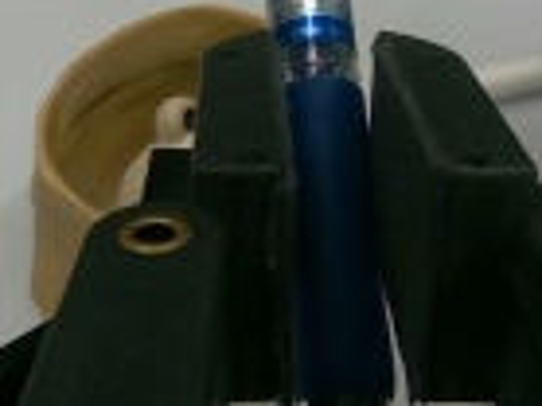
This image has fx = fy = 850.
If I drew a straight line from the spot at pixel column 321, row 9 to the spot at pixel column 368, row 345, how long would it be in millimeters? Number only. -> 42
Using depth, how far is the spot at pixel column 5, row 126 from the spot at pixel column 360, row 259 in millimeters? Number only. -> 227
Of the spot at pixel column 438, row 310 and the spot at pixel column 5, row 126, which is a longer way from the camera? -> spot at pixel column 5, row 126
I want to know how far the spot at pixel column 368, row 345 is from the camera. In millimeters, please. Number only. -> 87
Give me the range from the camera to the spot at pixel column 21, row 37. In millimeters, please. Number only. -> 316
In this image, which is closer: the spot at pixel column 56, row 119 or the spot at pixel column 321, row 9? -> spot at pixel column 321, row 9
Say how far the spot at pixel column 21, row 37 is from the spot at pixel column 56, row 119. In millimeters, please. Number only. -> 129
